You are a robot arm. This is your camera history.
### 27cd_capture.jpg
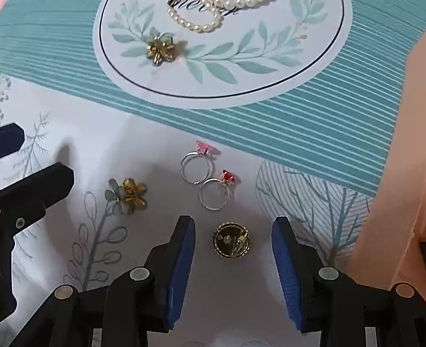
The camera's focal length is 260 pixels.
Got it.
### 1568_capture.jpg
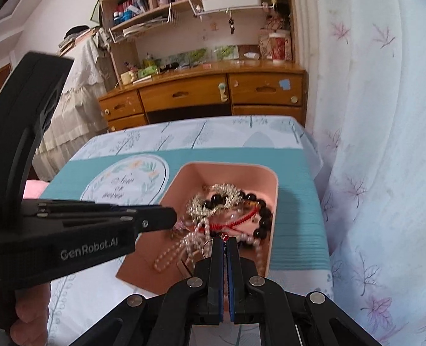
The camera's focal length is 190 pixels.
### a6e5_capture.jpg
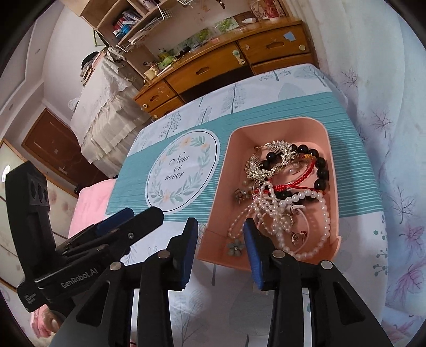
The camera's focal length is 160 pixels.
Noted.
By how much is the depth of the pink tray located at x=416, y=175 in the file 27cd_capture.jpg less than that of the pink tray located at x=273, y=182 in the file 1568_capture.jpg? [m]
0.142 m
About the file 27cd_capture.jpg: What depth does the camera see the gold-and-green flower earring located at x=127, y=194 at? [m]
0.146 m
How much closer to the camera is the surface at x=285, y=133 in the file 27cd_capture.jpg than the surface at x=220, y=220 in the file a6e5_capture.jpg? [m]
0.060 m
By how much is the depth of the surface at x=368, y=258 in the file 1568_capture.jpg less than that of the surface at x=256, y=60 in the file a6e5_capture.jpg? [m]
0.453 m
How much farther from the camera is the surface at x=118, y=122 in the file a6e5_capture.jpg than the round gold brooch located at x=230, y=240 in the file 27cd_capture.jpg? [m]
0.994 m
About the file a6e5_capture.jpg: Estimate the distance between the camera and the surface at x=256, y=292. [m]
0.167 m
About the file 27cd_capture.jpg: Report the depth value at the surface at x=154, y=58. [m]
0.159 m
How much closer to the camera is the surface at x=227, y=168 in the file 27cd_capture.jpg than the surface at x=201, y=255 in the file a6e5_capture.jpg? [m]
0.033 m
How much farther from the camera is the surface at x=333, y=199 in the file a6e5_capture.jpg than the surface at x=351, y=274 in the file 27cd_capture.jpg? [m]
0.033 m
